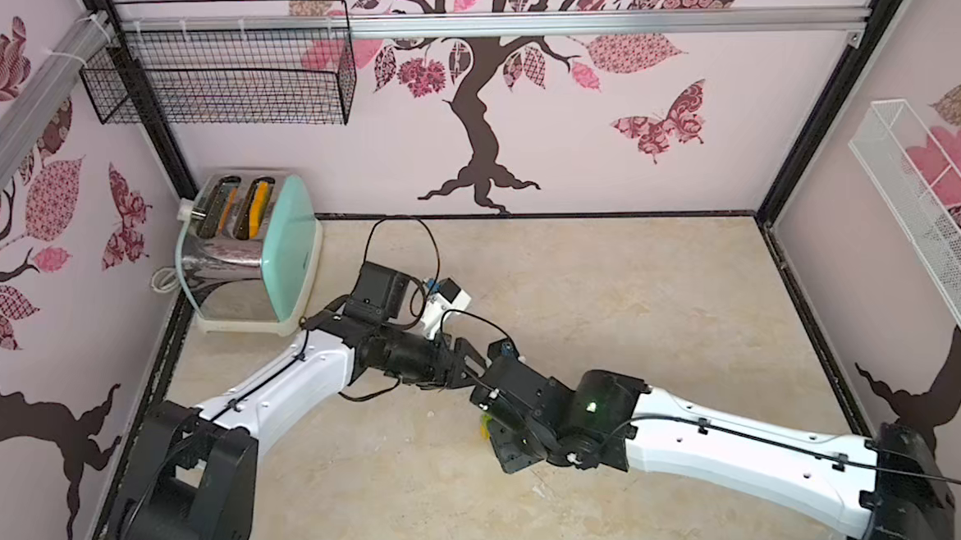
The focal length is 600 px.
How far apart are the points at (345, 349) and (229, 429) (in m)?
0.169
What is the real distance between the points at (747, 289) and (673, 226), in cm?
19.2
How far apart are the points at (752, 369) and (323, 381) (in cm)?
75.8
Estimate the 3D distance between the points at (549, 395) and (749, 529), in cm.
48.1
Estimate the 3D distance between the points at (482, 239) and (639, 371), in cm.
40.6
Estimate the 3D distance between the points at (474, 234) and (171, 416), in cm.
81.7
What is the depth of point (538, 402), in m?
0.582
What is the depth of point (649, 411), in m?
0.522
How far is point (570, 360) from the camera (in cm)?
103.6
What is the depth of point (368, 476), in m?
0.892
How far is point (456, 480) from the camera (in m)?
0.889
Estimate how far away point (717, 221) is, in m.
1.248
